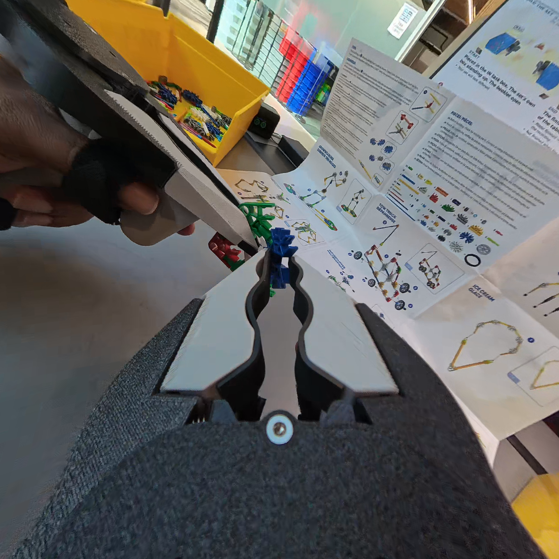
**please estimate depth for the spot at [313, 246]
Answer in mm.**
Approx. 395 millimetres.

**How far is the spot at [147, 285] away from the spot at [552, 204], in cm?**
Approx. 45 centimetres.

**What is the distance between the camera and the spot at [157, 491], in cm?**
Approx. 4 centimetres.

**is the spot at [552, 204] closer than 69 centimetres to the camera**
Yes.

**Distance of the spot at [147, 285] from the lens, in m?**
Approx. 0.20 metres.

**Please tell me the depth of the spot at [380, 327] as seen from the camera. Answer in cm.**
Approx. 8 centimetres.

